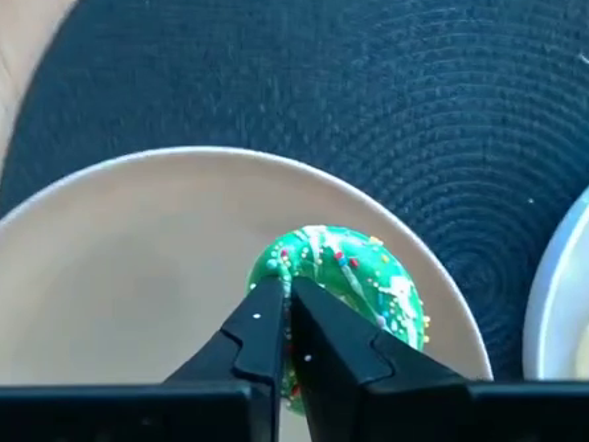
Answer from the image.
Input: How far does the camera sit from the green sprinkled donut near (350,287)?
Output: About 104 mm
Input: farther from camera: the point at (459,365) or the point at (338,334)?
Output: The point at (459,365)
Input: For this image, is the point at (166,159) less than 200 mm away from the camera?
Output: Yes
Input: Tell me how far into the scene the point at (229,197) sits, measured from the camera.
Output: About 144 mm
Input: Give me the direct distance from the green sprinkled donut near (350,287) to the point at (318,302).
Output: About 17 mm
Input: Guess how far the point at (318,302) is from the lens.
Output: About 89 mm
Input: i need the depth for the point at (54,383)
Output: About 156 mm
